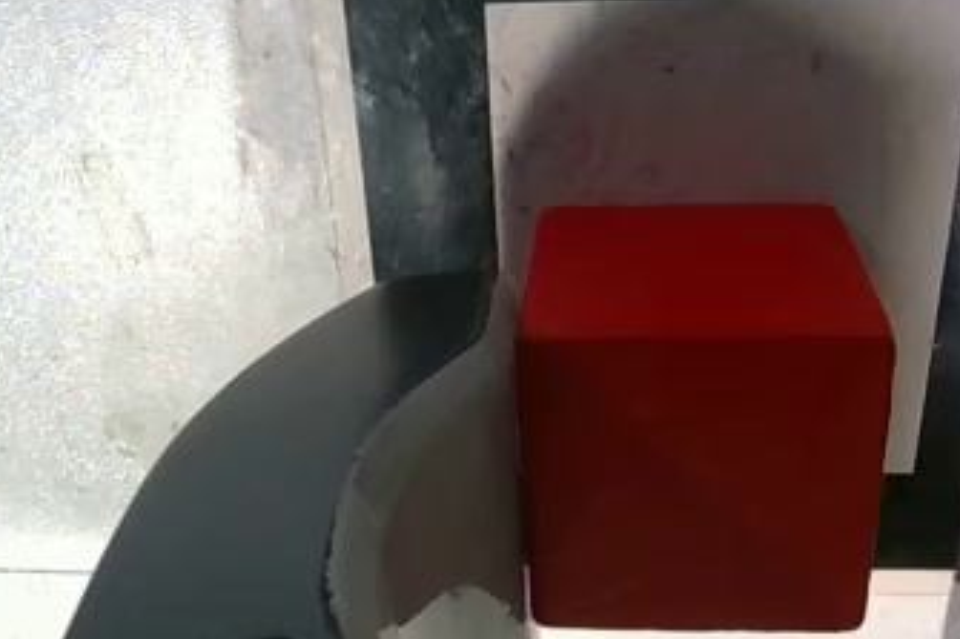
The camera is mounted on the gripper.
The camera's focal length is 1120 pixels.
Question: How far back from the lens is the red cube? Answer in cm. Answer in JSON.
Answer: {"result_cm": 11.5}

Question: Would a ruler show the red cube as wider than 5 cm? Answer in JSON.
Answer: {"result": false}

